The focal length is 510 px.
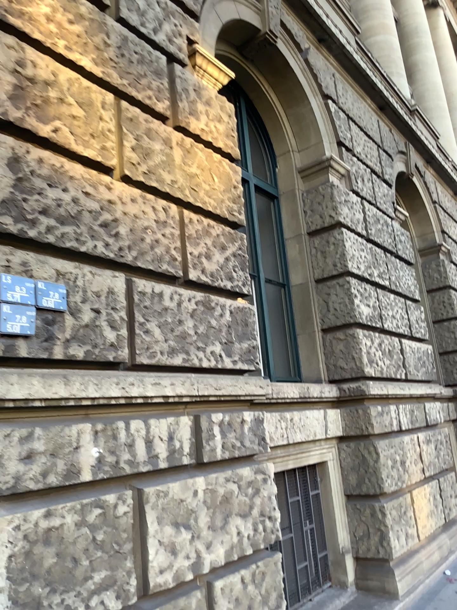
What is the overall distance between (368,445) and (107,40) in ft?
12.6

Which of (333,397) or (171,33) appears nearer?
(171,33)

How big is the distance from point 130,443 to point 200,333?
0.80 metres

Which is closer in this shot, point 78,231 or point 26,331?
point 26,331

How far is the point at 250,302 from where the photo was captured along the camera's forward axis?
11.0ft

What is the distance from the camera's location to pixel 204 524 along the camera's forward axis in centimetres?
258

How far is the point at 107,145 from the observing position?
2641 millimetres

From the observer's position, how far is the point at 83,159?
2486 mm

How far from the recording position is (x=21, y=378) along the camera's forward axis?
197 centimetres

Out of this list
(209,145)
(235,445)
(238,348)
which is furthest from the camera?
(209,145)

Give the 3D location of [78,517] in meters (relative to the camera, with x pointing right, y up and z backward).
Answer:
(-0.59, -0.87, -2.02)

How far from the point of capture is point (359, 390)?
471 cm

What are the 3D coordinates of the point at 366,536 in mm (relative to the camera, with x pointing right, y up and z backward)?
(1219, -2079, -4426)

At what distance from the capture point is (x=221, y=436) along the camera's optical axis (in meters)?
2.85

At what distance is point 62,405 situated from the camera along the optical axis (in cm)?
215

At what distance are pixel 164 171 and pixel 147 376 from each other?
1233 mm

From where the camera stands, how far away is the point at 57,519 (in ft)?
6.37

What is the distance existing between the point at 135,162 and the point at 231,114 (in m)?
1.20

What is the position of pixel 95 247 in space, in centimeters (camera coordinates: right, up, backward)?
(-63, 24, -241)

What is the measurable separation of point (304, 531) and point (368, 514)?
0.63 m

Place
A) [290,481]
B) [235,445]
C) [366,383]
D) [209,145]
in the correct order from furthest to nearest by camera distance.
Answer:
1. [366,383]
2. [290,481]
3. [209,145]
4. [235,445]

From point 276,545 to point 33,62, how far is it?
293 centimetres

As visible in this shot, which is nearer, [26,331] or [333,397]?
[26,331]
